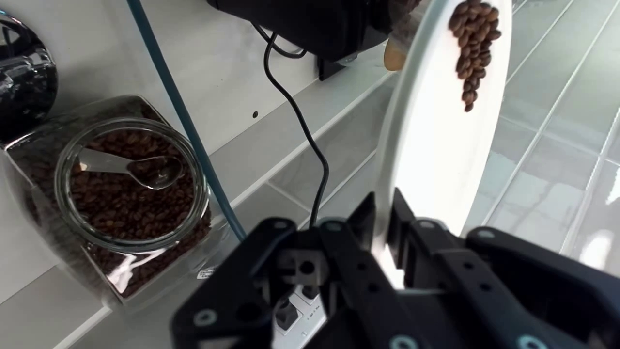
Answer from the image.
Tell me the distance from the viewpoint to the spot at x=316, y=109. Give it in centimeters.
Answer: 68.7 centimeters
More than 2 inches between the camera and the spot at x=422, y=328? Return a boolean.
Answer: true
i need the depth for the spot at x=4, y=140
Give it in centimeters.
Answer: 33.9 centimeters
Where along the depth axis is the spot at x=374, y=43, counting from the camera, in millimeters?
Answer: 371 millimeters
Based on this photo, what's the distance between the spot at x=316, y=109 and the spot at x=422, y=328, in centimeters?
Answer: 62.7 centimeters
